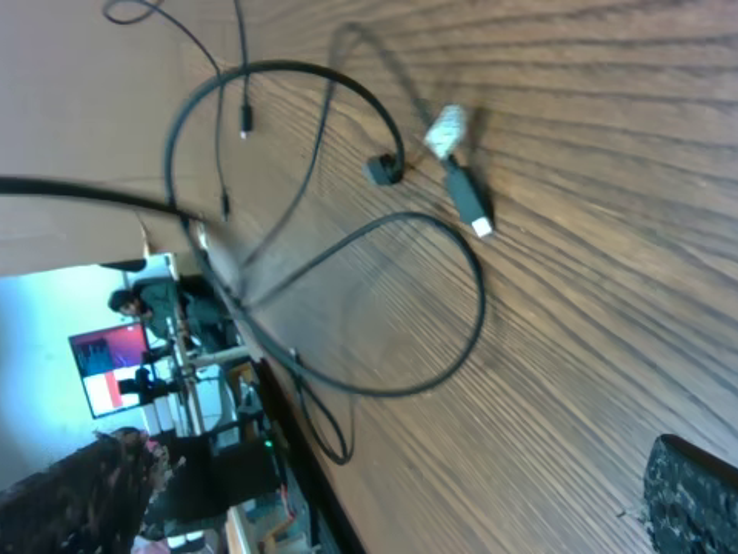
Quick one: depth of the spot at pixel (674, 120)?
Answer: 12.0 cm.
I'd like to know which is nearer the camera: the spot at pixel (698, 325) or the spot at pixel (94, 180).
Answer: The spot at pixel (698, 325).
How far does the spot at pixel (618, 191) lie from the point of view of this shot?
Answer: 13.9 cm.
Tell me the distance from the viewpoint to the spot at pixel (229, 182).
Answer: 66.7 cm.
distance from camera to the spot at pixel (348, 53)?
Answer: 28.3 cm.
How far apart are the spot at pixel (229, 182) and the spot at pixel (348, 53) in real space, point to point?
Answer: 42.0 cm.
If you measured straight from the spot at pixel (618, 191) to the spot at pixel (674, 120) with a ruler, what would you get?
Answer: 2.4 cm.
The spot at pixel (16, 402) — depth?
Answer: 315.9 cm.
